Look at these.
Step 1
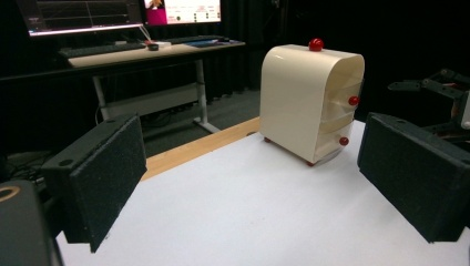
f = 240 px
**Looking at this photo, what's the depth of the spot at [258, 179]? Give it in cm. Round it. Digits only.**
45

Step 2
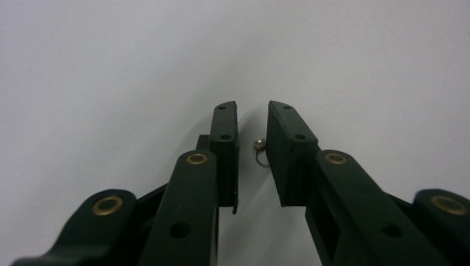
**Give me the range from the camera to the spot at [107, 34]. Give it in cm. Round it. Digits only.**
12

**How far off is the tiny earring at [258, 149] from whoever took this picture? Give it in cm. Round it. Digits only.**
11

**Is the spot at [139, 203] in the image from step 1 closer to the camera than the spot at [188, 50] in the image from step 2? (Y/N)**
N

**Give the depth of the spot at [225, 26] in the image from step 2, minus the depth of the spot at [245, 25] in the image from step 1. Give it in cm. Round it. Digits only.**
-236

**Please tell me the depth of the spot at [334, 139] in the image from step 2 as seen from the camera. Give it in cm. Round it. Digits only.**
11

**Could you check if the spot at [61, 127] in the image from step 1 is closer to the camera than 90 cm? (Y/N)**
N

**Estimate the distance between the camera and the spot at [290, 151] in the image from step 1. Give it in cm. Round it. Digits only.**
50

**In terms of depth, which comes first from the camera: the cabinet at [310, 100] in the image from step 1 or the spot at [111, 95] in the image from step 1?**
cabinet at [310, 100] in the image from step 1

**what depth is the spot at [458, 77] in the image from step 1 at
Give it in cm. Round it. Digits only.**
32

